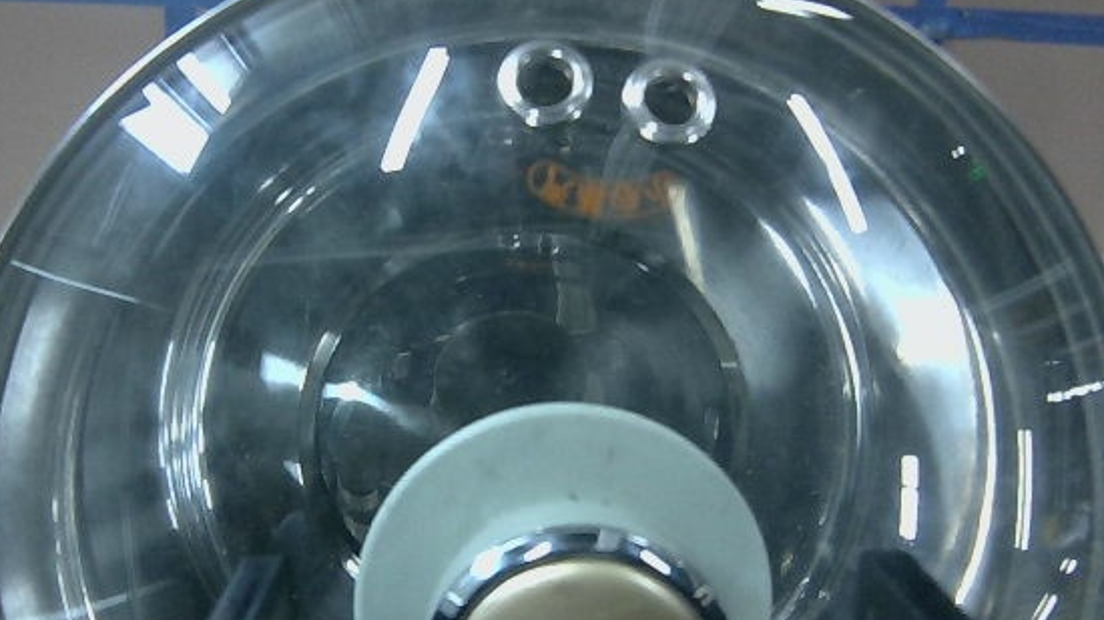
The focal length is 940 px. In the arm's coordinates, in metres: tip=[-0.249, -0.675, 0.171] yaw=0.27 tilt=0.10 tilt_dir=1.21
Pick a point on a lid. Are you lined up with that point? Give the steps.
Lid: pixel (454, 177)
Going straight down, the gripper lands at: (571, 583)
Offset right in the picture: about -0.019 m
Offset up in the picture: about 0.071 m
Picture right, in the arm's axes = (cos(yaw), sin(yaw)) = (cos(0.27), sin(0.27)) = (0.964, 0.267)
Picture up, in the arm's axes = (-sin(yaw), cos(yaw)) = (-0.267, 0.964)
Move = offset right * picture right + offset up * picture up = -0.019 * (0.964, 0.267) + 0.071 * (-0.267, 0.964) = (-0.037, 0.063) m
New position = tip + move = (-0.249, -0.675) + (-0.037, 0.063) = (-0.286, -0.612) m
Length of the move = sqrt((-0.037)^2 + 0.063^2) = 0.073 m
Lined up (within 0.02 m)? 0.073 >= 0.02, so no
